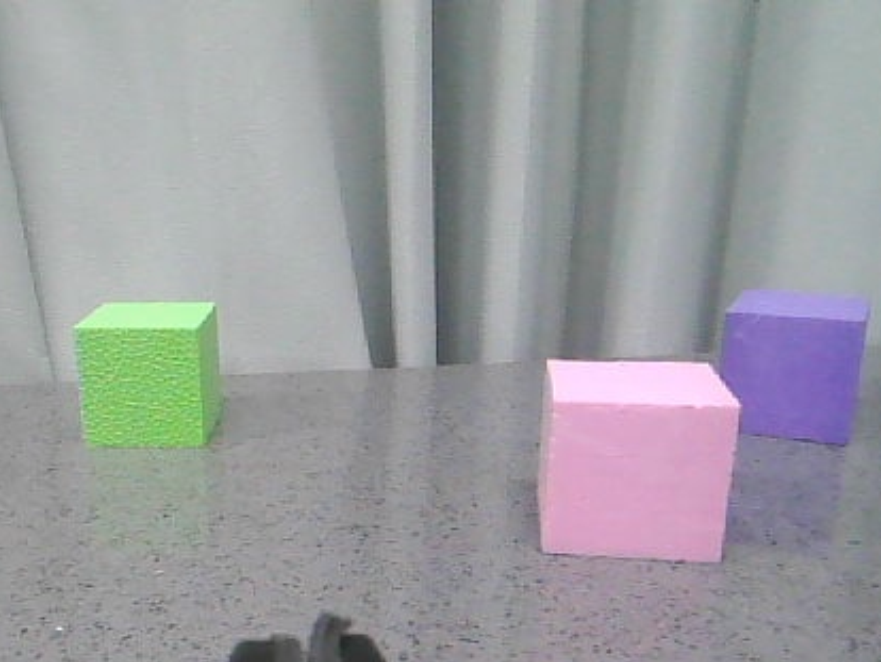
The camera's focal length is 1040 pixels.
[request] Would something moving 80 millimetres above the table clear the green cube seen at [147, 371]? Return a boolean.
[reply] True
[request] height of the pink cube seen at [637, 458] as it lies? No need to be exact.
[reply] 60 millimetres.
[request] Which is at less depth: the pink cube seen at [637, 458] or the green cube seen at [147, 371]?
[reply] The pink cube.
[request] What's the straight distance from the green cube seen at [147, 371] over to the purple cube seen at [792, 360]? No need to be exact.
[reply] 305 millimetres.
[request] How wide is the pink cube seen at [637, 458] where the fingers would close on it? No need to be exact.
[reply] 64 millimetres.
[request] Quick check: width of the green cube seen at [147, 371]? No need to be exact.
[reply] 68 millimetres.
